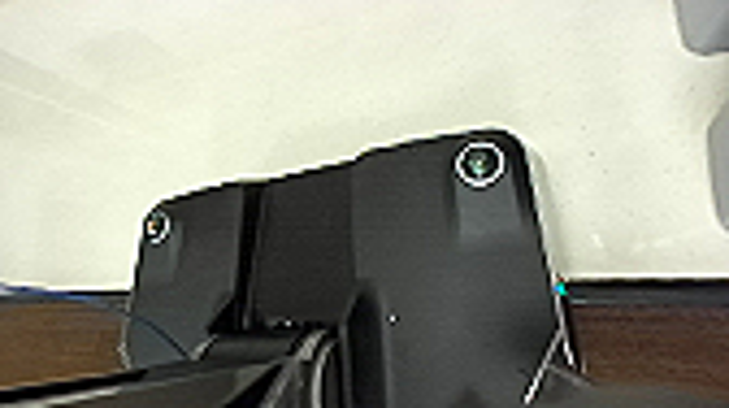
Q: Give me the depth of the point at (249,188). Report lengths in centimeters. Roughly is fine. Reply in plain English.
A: The camera sees the point at (249,188) at a depth of 63 cm.
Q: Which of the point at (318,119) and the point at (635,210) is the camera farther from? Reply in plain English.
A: As for the point at (318,119) and the point at (635,210), the farther away is the point at (318,119).
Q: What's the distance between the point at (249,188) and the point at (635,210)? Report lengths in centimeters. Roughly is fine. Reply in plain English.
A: The point at (635,210) lies at a distance from the point at (249,188) of about 62 cm.
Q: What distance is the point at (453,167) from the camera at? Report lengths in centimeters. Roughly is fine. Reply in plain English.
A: The distance from the camera to the point at (453,167) is 48 cm.
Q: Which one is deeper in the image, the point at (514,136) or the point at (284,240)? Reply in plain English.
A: Between the point at (284,240) and the point at (514,136), the greater distance from the camera belongs to the point at (284,240).
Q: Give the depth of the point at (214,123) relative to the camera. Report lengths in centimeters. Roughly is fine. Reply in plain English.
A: Relative to the camera, the point at (214,123) sits at a depth of 103 cm.
